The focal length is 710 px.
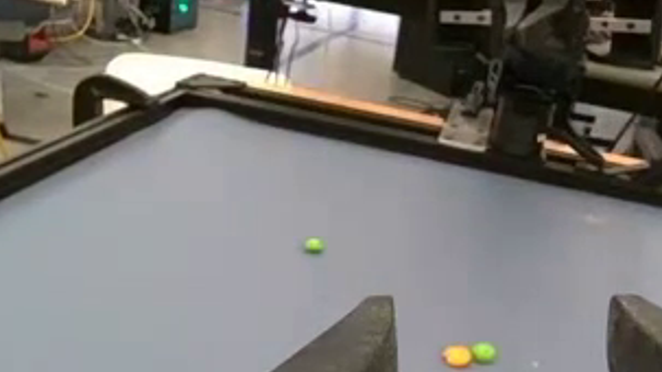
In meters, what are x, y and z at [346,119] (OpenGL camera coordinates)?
(0.020, 0.074, -0.806)

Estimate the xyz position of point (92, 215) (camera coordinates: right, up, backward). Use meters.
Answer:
(-0.168, -0.022, -0.538)

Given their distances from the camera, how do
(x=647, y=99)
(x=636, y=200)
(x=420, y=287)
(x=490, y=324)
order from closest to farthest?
(x=490, y=324) < (x=420, y=287) < (x=636, y=200) < (x=647, y=99)

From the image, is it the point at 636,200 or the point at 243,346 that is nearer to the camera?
the point at 243,346

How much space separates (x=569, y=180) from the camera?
0.715m

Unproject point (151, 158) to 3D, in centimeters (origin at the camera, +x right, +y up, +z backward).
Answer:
(-15.3, 2.3, -65.3)

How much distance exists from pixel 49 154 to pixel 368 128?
316 millimetres

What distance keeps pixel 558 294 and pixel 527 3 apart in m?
0.236

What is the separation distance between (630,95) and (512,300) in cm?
70.6

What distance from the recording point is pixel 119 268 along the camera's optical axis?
47.1 cm

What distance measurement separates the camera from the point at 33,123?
3220mm

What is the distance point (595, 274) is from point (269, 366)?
11.14 inches

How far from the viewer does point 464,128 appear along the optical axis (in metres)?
0.790

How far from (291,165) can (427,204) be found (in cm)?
13.8

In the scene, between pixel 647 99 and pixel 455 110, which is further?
pixel 647 99

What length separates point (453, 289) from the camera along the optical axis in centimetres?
48.9

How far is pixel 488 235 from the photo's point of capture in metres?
0.580

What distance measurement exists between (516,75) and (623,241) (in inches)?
8.21

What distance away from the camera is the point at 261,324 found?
426mm

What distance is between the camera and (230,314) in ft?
1.420

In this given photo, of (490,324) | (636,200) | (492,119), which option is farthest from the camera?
(492,119)

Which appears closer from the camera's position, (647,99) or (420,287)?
(420,287)

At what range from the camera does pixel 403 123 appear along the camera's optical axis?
0.810 metres
